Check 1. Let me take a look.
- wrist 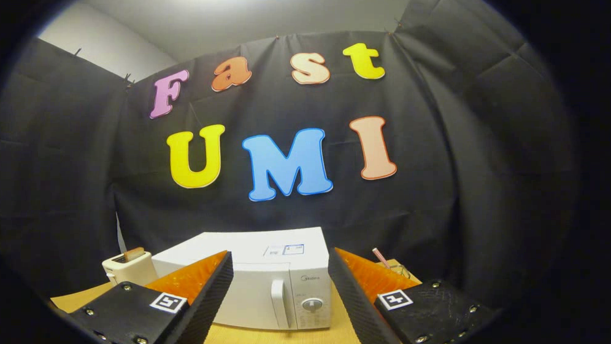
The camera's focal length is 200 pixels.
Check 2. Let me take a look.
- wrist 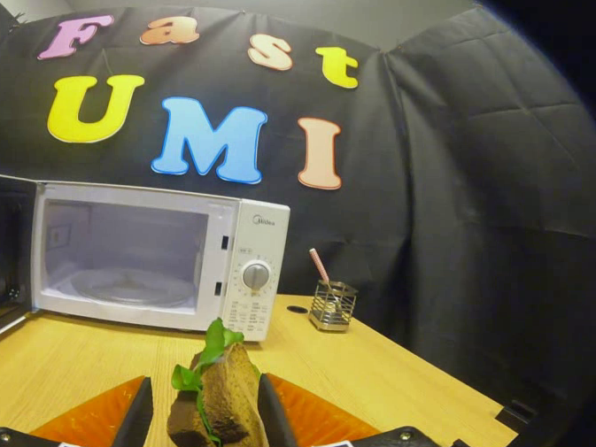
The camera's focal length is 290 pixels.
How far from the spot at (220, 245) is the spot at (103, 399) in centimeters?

32.4

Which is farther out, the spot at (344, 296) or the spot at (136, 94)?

spot at (136, 94)

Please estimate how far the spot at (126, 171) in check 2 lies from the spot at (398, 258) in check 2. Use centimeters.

89.6

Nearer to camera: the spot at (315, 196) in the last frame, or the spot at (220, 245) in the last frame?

spot at (220, 245) in the last frame

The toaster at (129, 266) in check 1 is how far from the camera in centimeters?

36.8

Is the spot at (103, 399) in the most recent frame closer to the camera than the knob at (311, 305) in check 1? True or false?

true

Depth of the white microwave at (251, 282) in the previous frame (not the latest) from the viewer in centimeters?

31.5

